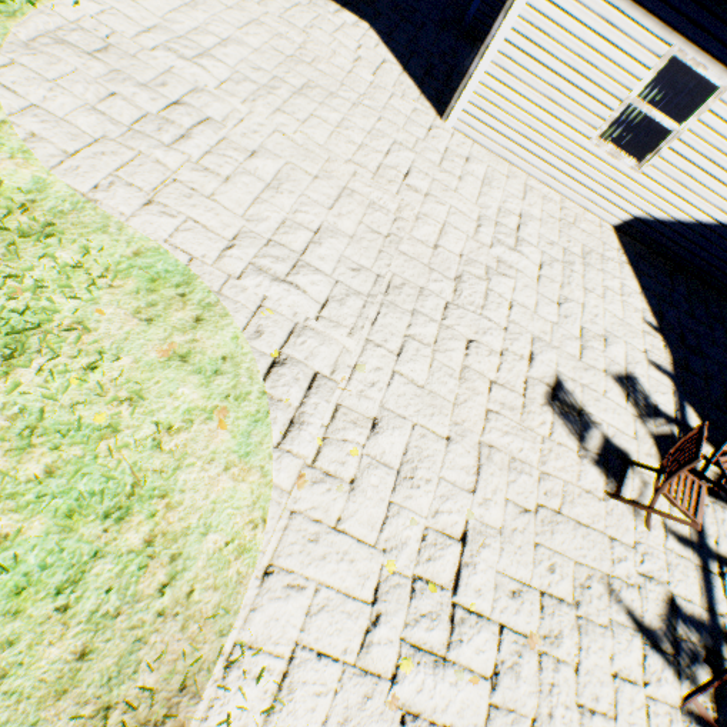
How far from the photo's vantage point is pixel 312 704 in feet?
10.6

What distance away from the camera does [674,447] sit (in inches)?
183

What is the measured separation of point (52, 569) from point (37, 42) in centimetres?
544

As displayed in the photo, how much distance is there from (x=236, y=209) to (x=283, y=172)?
3.05 ft

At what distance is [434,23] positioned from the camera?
9.21 metres

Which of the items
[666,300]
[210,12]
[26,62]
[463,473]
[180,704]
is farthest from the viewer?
[666,300]

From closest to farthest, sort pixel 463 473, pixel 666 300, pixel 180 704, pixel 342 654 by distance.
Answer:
pixel 180 704 < pixel 342 654 < pixel 463 473 < pixel 666 300

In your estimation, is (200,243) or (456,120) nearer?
(200,243)

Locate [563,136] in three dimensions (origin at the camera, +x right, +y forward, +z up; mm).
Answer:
(3225, 6887, 3666)

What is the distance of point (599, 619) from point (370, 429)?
269 centimetres

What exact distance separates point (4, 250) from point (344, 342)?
2.93 m

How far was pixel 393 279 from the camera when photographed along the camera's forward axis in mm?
5274

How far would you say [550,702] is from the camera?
3.76 metres

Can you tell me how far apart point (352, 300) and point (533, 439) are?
8.09ft

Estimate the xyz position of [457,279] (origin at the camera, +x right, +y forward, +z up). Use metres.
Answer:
(1.21, 5.67, 1.09)

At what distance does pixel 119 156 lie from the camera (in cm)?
469

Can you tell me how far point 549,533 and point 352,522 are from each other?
6.59ft

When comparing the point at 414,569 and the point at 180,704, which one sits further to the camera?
the point at 414,569

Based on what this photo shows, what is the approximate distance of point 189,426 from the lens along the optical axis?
3748mm

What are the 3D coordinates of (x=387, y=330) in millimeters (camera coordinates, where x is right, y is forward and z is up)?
(274, 4893, 371)

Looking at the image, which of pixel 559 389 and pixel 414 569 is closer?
pixel 414 569

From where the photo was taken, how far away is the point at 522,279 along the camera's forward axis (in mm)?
6150

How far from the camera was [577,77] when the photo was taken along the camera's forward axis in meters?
6.19
